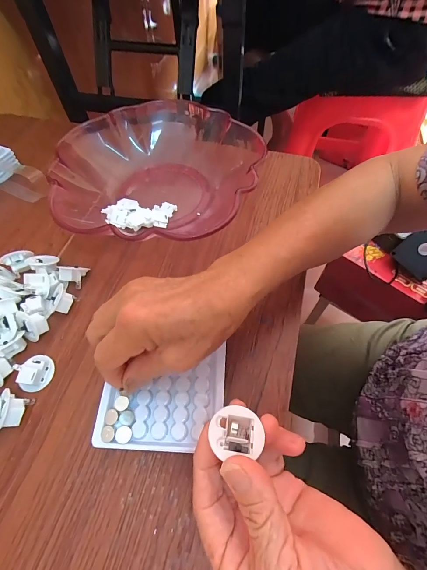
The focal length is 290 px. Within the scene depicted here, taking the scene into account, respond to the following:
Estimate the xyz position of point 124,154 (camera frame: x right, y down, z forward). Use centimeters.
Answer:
(-12.7, -18.6, 40.5)

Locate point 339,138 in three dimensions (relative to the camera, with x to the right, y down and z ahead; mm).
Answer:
(479, -555, 1082)

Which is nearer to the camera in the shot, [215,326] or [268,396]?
[215,326]

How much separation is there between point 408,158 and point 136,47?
54.3 cm

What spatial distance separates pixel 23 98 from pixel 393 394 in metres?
0.84

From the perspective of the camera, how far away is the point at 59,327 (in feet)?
0.97

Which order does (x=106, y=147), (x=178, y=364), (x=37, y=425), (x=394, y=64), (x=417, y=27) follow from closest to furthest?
(x=178, y=364) < (x=37, y=425) < (x=106, y=147) < (x=417, y=27) < (x=394, y=64)

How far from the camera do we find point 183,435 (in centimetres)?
21.7

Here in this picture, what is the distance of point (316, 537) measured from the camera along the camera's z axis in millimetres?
159

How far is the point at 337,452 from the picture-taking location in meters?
0.41

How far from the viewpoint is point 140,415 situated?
22.5 centimetres

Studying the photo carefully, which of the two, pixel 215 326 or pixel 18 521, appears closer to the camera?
pixel 215 326

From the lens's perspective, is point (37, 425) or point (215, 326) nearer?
point (215, 326)

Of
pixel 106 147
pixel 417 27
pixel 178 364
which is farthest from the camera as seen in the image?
pixel 417 27

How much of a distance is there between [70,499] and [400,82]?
872mm

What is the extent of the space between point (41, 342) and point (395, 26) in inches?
30.36

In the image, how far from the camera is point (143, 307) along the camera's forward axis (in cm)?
17.6

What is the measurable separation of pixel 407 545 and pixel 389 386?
13.4cm

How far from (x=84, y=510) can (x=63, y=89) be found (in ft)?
2.38

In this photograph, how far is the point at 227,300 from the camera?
191 millimetres

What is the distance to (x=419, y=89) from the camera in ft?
2.04

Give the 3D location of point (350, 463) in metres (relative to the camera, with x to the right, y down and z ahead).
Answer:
(0.188, 0.246, 0.392)

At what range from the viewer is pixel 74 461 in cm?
23.5
